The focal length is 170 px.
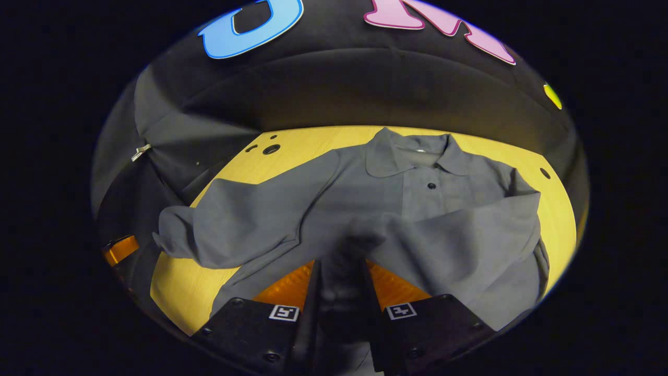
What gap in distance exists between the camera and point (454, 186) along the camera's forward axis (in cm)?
22.2

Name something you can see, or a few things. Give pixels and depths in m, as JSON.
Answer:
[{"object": "grey collared shirt", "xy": [376, 183], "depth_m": 0.263}, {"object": "yellow table", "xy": [313, 141], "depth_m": 0.401}]

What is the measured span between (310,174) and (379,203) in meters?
0.134

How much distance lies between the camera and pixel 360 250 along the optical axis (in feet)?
0.556

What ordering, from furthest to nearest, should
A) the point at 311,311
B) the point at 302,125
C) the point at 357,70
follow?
the point at 302,125 → the point at 357,70 → the point at 311,311

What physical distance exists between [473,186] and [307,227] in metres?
0.274

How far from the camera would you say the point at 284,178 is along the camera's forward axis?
0.291 m

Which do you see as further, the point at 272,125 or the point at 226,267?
the point at 272,125

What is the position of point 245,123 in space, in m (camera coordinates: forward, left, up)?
(0.450, 0.293, 0.257)

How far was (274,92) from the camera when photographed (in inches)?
13.10

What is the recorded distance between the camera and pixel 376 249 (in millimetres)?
164

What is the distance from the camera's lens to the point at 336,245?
7.29 inches

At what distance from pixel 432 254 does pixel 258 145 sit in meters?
0.507

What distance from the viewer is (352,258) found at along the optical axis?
0.164 meters

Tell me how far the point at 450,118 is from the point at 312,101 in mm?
362

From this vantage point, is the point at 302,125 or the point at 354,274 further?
the point at 302,125

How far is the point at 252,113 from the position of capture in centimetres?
40.8

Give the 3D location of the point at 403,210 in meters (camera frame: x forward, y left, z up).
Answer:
(0.211, -0.093, -0.028)
